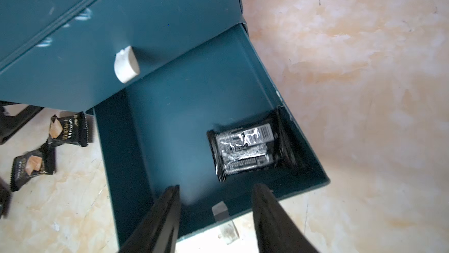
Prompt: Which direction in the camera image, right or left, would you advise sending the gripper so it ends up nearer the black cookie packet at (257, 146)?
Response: Right

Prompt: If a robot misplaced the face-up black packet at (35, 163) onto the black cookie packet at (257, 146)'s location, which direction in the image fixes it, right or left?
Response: Left

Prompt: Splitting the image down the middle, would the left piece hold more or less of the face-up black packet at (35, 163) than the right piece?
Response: More

